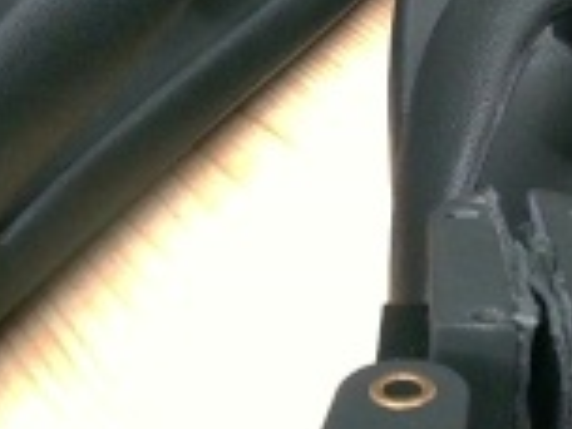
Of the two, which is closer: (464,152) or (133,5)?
(464,152)

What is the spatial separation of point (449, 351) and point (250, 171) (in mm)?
131

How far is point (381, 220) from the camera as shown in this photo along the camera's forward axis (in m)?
0.185

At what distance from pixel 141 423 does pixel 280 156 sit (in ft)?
0.225

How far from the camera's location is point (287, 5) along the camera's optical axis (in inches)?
7.77

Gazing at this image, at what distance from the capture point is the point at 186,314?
19.3 cm

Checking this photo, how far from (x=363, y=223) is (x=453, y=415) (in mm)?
120

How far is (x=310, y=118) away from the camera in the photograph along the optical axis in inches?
8.06

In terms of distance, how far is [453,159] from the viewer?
14.2 centimetres

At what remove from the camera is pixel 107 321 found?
0.200 meters

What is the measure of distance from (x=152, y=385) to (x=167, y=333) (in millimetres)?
12

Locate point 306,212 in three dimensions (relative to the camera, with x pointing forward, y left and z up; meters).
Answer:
(0.193, -0.006, 0.000)

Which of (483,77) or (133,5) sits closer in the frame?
(483,77)

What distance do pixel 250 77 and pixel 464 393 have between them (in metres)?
0.141

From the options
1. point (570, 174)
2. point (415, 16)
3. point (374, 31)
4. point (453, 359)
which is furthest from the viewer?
point (374, 31)

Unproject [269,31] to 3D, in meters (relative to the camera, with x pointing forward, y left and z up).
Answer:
(0.198, 0.003, 0.043)

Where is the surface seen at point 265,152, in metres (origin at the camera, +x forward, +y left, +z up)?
(0.205, 0.004, 0.015)

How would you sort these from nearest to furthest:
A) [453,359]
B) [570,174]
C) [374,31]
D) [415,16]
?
[453,359] < [570,174] < [415,16] < [374,31]

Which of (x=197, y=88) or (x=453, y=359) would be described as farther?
(x=197, y=88)

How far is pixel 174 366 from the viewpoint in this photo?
18.8 centimetres

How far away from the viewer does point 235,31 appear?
19.5 centimetres

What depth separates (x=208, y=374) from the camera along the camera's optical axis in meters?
0.184

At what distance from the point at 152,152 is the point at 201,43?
0.027m
